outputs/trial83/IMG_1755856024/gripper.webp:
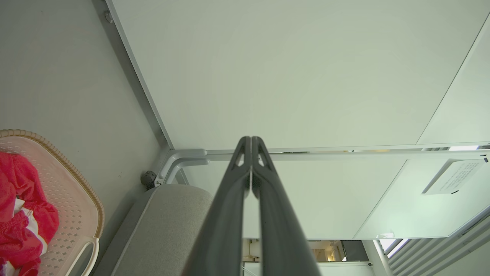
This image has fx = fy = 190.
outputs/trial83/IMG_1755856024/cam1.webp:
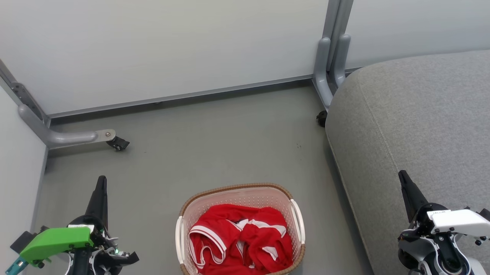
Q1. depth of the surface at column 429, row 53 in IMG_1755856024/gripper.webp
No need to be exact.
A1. Roughly 57 cm.

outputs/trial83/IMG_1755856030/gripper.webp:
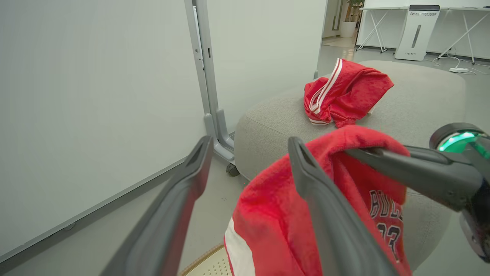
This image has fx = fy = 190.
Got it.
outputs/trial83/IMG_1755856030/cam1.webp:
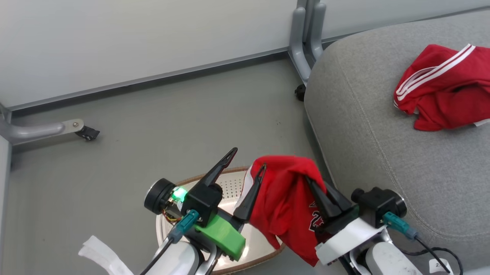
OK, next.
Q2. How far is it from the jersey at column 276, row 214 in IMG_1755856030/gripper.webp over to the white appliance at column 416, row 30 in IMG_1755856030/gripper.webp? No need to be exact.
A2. Roughly 374 cm.

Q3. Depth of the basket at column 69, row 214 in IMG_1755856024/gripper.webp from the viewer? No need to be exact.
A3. Roughly 41 cm.

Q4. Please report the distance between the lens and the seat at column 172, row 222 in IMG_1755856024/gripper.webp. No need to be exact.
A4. Roughly 59 cm.

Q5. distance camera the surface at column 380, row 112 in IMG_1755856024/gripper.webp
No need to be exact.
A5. Roughly 72 cm.

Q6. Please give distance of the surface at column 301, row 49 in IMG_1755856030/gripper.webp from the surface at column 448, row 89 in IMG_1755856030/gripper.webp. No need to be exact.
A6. Roughly 75 cm.

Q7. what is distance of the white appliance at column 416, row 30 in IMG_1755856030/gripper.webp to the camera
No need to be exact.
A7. Roughly 255 cm.

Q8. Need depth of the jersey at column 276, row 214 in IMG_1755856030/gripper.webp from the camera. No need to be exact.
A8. Roughly 16 cm.

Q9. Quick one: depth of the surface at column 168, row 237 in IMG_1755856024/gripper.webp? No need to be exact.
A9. Roughly 55 cm.

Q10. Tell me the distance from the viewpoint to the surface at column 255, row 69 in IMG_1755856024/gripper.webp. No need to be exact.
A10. Roughly 65 cm.

